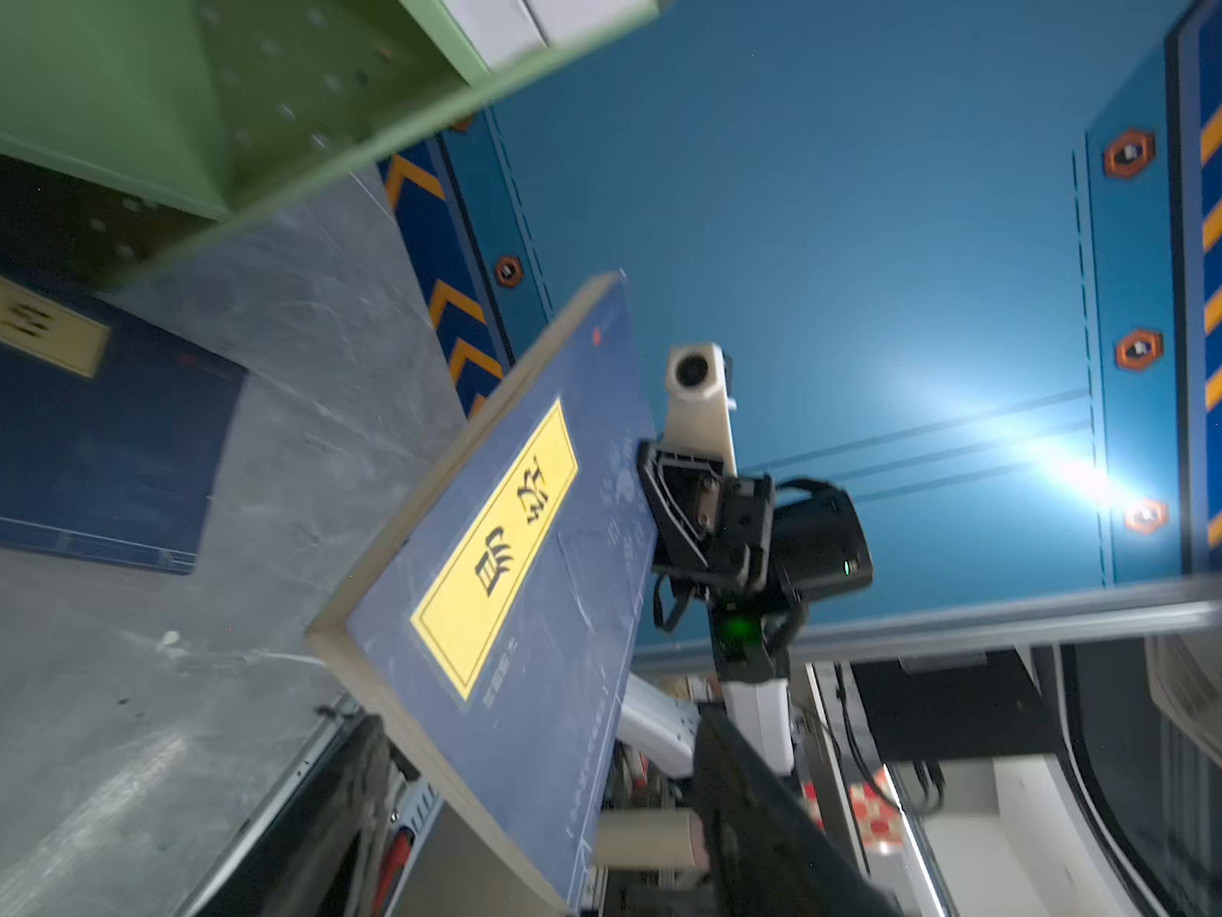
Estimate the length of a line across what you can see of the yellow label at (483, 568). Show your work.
Physical size ≈ 8.9 cm
Edges: (438, 662), (562, 407)
Apparent size = √((562 - 438)² + (662 - 407)²) = 284 px
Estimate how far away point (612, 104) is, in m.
0.634
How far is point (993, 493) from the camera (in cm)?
65.6
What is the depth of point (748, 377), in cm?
68.9
